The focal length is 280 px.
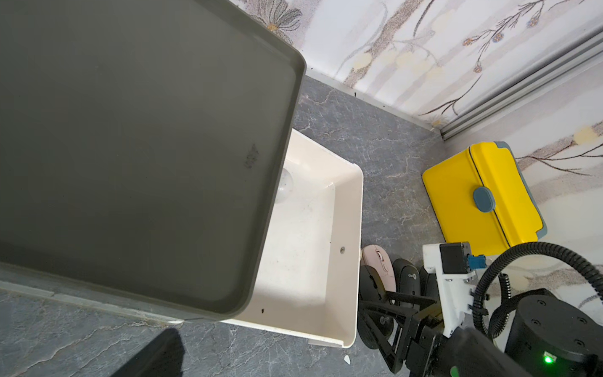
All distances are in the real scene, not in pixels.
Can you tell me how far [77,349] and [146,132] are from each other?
232 mm

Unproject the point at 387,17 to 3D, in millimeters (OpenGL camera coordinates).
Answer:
(168, 310, -531)

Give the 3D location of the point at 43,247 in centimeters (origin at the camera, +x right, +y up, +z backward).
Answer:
(-10.5, -2.3, -12.2)

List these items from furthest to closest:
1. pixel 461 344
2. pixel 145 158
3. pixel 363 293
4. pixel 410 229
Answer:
pixel 410 229 > pixel 363 293 > pixel 145 158 > pixel 461 344

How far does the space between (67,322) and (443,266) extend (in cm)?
36.8

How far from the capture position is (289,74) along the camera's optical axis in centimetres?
23.2

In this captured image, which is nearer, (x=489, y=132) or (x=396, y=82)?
(x=396, y=82)

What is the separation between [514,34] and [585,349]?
2.064 ft

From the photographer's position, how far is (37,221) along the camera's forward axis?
0.405 ft

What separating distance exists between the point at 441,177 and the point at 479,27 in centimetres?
30.3

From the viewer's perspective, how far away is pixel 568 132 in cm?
60.5

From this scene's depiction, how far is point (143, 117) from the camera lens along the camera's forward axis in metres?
0.160

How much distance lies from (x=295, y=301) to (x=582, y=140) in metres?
0.708

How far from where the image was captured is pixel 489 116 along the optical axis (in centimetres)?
76.4

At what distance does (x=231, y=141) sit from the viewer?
183mm

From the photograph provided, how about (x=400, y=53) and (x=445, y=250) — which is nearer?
(x=445, y=250)

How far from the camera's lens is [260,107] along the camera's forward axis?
0.204 metres

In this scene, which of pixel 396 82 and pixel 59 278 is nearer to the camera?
pixel 59 278

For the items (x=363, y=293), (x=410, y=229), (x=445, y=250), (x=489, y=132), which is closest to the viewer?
(x=445, y=250)

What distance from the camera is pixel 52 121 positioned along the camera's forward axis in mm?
138

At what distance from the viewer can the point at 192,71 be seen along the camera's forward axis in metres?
0.185

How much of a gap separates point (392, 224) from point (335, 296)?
0.898 ft

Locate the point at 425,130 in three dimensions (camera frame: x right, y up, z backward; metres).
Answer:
(0.343, 0.150, -0.758)
